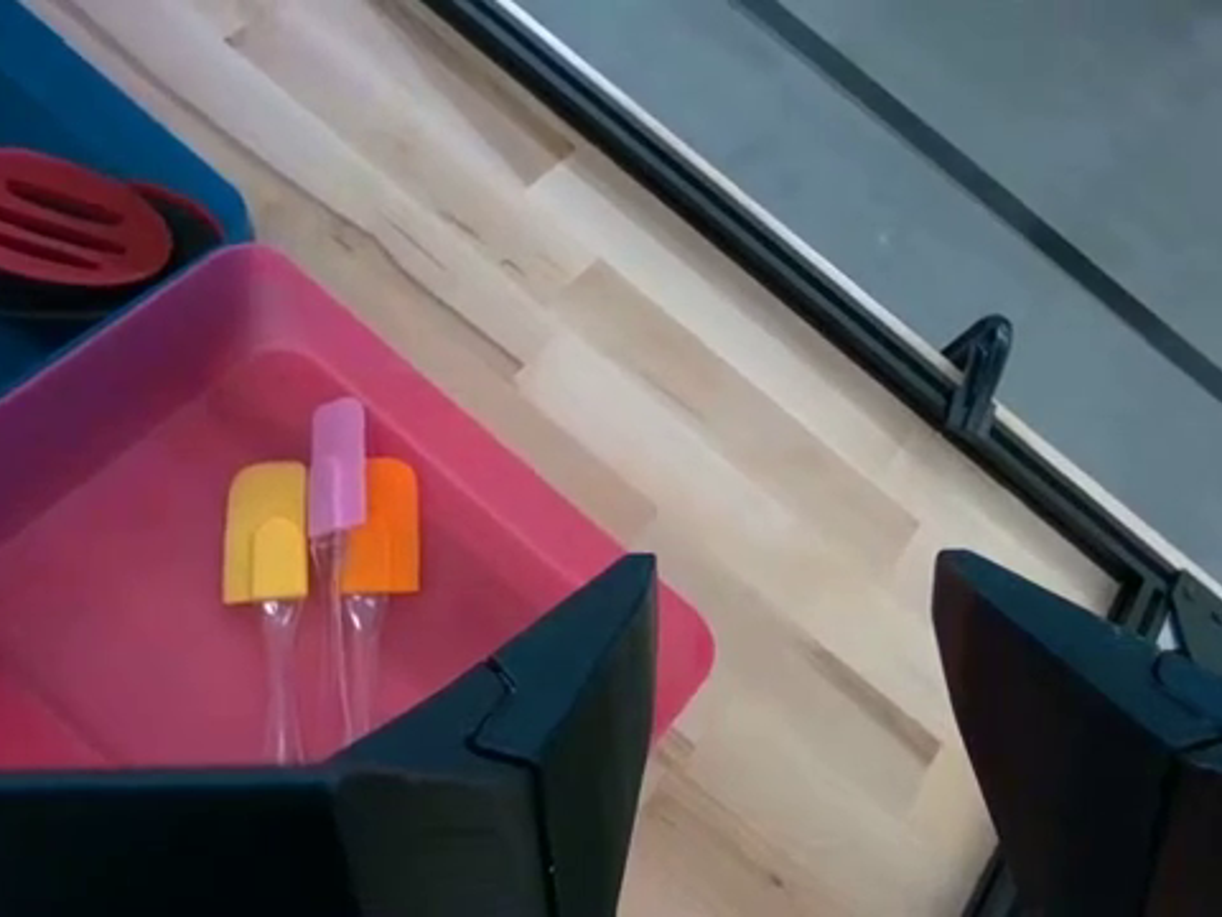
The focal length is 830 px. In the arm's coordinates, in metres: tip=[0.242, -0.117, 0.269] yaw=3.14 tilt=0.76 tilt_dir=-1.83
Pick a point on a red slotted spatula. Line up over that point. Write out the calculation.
Red slotted spatula: at (44, 220)
Where the gripper would land: (612, 716)
Offset right in the image ≈ -0.247 m
Offset up in the image ≈ 0.188 m
Image right, in the arm's axes = (cos(yaw), sin(yaw)) = (cos(3.14), sin(3.14)) = (-1.000, 0.002)
Image up, in the arm's axes = (-sin(yaw), cos(yaw)) = (-0.002, -1.000)
Move = offset right · image right + offset up · image up = -0.247 · (-1.000, 0.002) + 0.188 · (-0.002, -1.000) = (0.247, -0.188) m
Goal = tip + move = (0.242, -0.117) + (0.247, -0.188) = (0.489, -0.305) m
Distance to move = √(0.247² + (-0.188)²) = 0.310 m
Lined up to begin with (within 0.02 m)? 0.310 ≥ 0.02, so no
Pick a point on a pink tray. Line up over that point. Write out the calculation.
Pink tray: at (90, 658)
Where the gripper would land: (612, 716)
Offset right in the image ≈ -0.206 m
Offset up in the image ≈ 0.018 m
Image right, in the arm's axes = (cos(yaw), sin(yaw)) = (cos(3.14), sin(3.14)) = (-1.000, 0.002)
Image up, in the arm's axes = (-sin(yaw), cos(yaw)) = (-0.002, -1.000)
Move = offset right · image right + offset up · image up = -0.206 · (-1.000, 0.002) + 0.018 · (-0.002, -1.000) = (0.206, -0.018) m
Goal = tip + move = (0.242, -0.117) + (0.206, -0.018) = (0.448, -0.135) m
Distance to move = √(0.206² + (-0.018)²) = 0.207 m
Lined up to begin with (within 0.02 m)? 0.207 ≥ 0.02, so no
